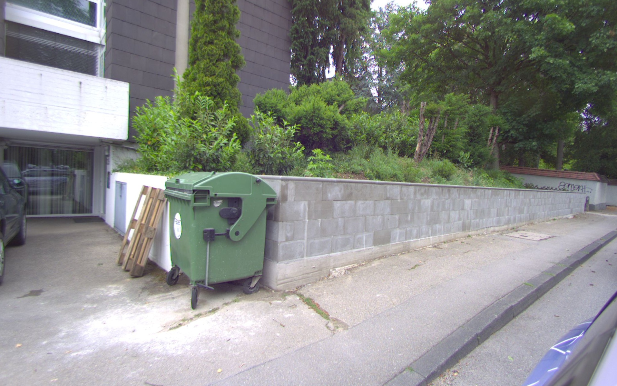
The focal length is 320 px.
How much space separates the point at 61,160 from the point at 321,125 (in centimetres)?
777

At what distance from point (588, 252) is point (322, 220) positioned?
21.0ft

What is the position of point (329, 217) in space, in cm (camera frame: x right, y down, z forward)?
(31, 35, 465)

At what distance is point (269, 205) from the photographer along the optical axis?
393 cm

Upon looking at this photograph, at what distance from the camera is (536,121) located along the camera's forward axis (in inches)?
693

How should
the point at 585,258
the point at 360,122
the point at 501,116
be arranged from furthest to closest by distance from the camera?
the point at 501,116 → the point at 360,122 → the point at 585,258

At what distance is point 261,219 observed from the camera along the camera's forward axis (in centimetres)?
384

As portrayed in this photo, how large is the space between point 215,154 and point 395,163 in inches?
243

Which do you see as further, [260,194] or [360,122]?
[360,122]

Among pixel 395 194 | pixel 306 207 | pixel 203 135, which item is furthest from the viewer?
pixel 395 194

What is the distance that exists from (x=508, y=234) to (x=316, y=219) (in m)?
6.60

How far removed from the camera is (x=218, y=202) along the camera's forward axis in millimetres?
3501

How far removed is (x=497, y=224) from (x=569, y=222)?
5.18 meters

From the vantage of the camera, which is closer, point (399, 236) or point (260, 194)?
point (260, 194)

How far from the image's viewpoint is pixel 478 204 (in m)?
8.17

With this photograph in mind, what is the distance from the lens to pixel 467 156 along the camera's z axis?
13.6 metres

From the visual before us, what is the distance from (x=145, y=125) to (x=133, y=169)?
96 centimetres

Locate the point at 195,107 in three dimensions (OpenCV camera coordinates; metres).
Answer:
(-1.91, -1.39, 5.36)

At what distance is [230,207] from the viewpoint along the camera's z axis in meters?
3.50

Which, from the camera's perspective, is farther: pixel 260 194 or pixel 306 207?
pixel 306 207

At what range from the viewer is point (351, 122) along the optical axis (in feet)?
29.6

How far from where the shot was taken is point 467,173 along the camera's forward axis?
498 inches

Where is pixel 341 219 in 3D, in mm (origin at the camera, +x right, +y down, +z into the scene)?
(488, 383, 4802)
